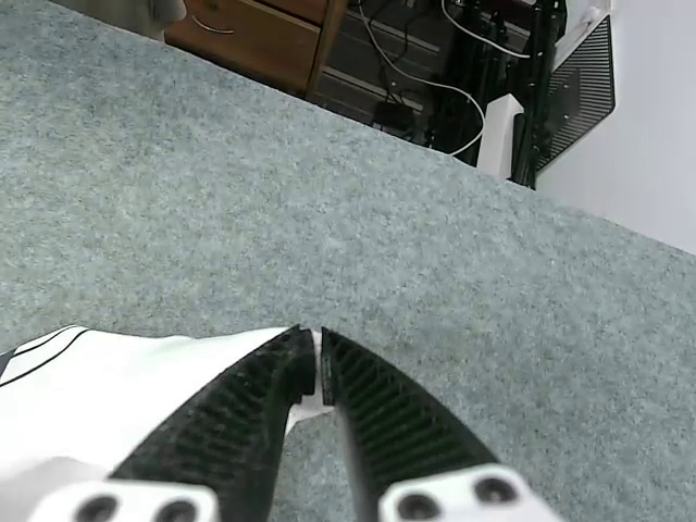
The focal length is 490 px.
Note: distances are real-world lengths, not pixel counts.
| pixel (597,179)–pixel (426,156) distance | 51 cm |
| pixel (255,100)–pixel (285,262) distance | 13 cm |
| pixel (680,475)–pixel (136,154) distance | 43 cm |
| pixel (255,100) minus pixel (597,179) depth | -40 cm |
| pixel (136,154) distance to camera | 34 cm |
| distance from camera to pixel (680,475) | 33 cm |
